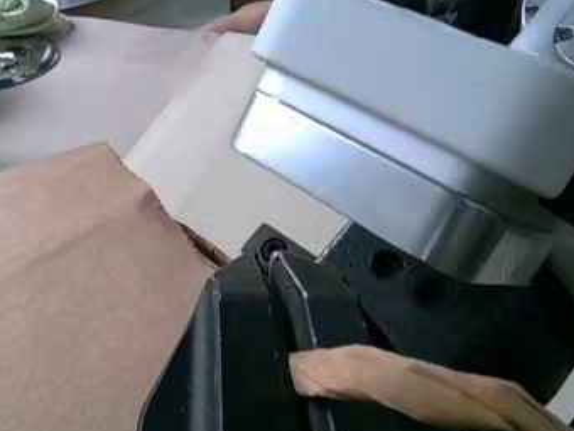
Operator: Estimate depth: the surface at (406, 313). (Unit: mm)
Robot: approx. 110 millimetres
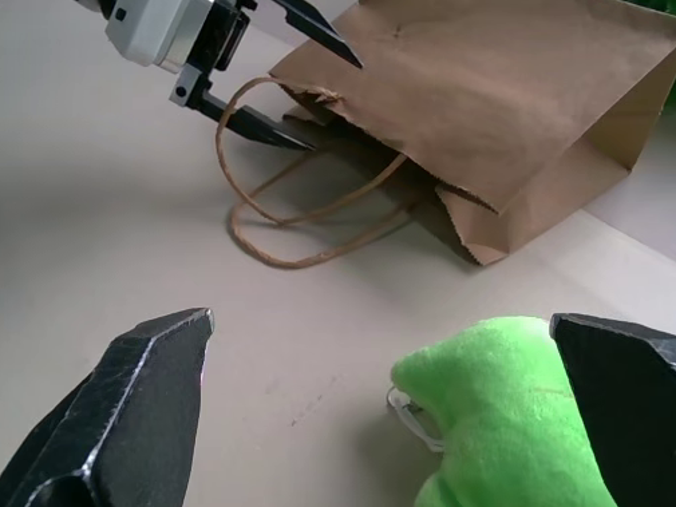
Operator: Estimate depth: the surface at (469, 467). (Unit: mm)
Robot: approx. 171 millimetres
